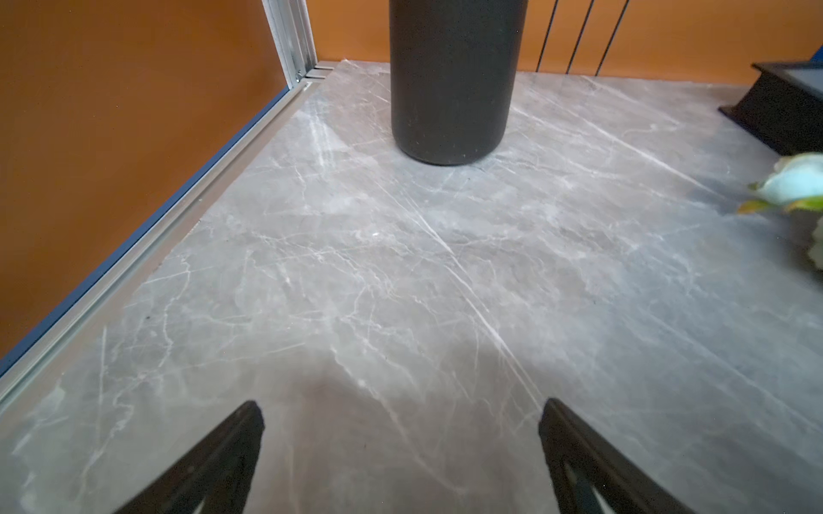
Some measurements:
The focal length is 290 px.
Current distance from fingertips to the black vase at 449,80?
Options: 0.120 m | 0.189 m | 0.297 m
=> 0.189 m
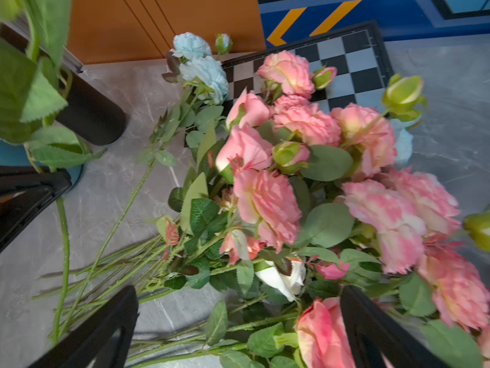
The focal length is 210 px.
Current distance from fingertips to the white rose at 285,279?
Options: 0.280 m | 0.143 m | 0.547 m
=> 0.143 m
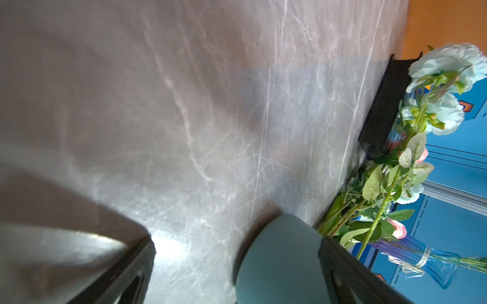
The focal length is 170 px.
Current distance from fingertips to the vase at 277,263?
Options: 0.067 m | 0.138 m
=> 0.067 m
